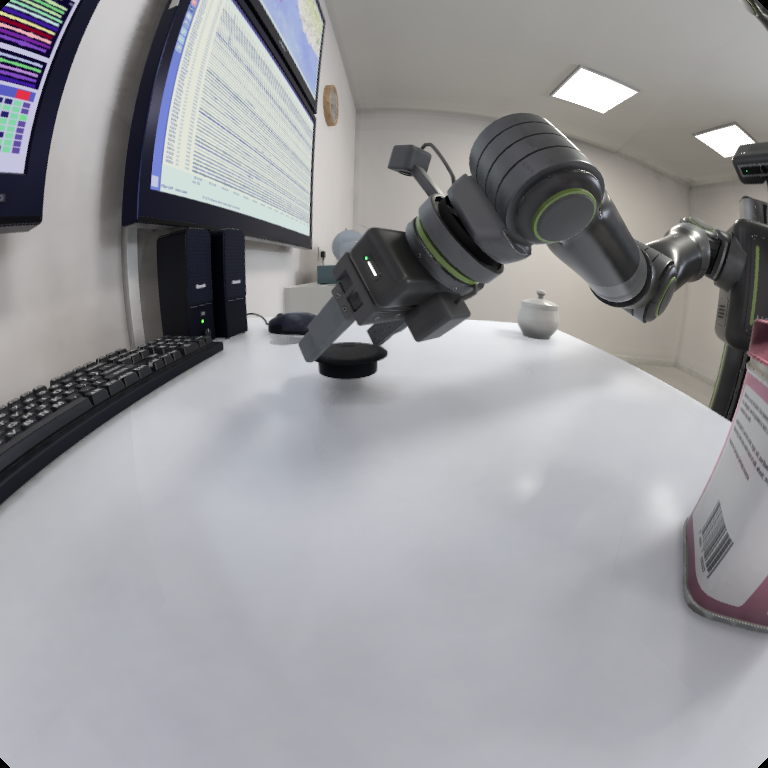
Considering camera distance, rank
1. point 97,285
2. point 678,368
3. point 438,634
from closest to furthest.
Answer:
point 438,634
point 97,285
point 678,368

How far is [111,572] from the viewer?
0.290 ft

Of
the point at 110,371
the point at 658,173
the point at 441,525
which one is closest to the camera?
the point at 441,525

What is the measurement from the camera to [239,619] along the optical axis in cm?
8.6

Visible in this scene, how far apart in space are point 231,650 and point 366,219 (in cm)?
343.1

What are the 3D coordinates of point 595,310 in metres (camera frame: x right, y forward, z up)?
(2.518, 3.207, 0.875)

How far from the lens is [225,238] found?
0.463 meters

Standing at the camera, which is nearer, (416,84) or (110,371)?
(110,371)

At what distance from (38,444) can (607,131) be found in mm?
4256

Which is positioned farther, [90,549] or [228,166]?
[228,166]

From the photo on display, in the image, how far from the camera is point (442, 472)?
181mm

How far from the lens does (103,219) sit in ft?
1.028

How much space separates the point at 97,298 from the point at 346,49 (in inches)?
103.70

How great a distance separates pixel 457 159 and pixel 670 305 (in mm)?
3407

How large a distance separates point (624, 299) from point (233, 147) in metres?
0.744

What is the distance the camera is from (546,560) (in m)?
0.114

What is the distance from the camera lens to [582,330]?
10.829 feet

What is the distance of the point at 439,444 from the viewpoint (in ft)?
0.695

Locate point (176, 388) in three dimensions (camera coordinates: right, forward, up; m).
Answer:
(-0.223, 0.297, -0.005)

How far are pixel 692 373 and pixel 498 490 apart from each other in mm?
5036

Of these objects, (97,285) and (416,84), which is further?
(416,84)

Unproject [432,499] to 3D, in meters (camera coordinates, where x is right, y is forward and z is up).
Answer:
(0.025, 0.159, -0.060)

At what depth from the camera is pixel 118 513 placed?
0.123 metres
